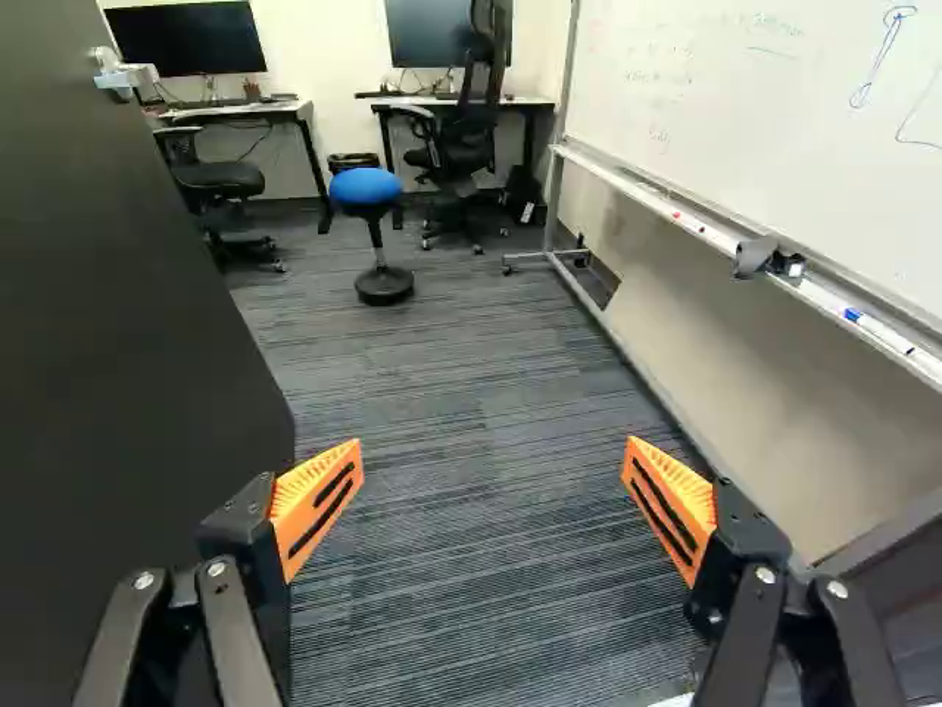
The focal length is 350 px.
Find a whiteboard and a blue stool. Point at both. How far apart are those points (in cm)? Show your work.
Whiteboard: at (789, 111), depth ~ 70.4 cm
Blue stool: at (364, 192), depth ~ 149.9 cm
Gap across the image ~ 117.1 cm
Depth gap = 149.9 - 70.4 = 79.5 cm
Distance = sqrt(gap across the image**2 + depth gap**2) = sqrt(117.1**2 + 79.5**2) = 141.5 cm
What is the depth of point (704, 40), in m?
0.880
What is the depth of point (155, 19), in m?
1.955
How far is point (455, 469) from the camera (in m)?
1.136
